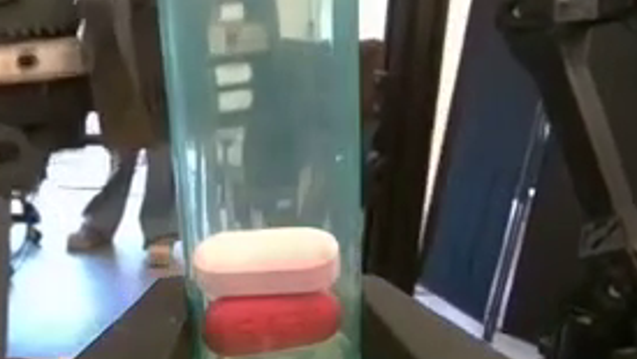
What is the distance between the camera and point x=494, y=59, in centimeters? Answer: Approximately 330.0 centimeters
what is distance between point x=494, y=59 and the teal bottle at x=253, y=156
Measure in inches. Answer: Approximately 130.9 inches
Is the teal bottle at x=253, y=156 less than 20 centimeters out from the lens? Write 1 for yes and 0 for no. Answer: 1
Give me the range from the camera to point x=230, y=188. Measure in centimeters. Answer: Approximately 9.5 centimeters
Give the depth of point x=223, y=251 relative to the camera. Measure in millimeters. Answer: Approximately 96 millimeters
